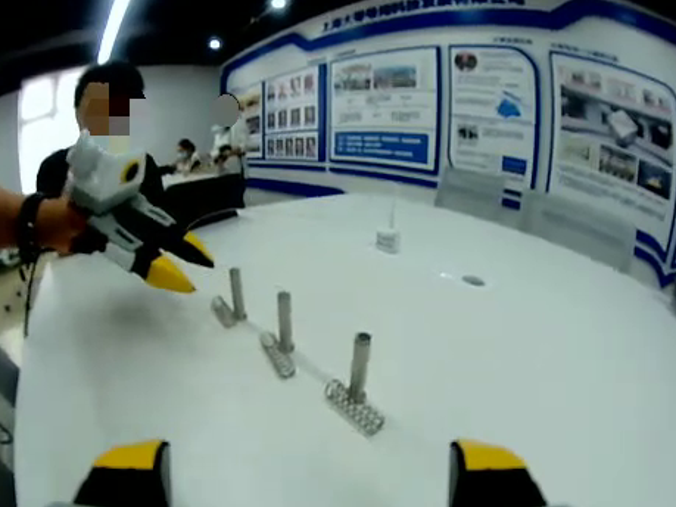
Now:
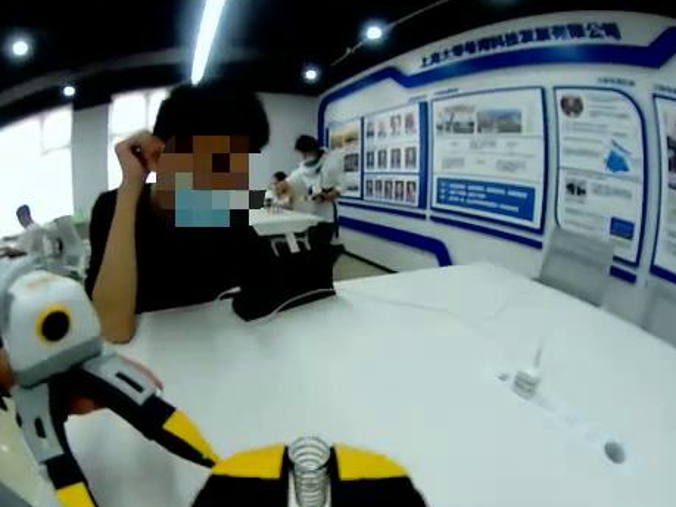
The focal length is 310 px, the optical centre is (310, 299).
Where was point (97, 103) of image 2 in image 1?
[8, 91]
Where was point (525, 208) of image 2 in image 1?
[418, 153]
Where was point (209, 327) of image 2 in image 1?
hidden
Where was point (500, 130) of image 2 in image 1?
[394, 85]
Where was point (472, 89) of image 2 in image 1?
[369, 50]
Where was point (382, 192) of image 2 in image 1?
[283, 150]
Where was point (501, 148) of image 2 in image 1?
[395, 101]
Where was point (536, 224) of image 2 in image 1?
[430, 166]
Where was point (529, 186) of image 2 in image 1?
[422, 133]
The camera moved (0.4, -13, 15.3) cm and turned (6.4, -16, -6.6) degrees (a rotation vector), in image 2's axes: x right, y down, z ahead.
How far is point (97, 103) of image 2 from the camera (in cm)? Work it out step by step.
Match in image 1: (8, 91)
Lens distortion: too large to triangulate
Depth ≈ 305.1 cm
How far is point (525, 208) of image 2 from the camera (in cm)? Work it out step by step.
Match in image 1: (418, 153)
Lens distortion: too large to triangulate
Depth ≈ 173.1 cm
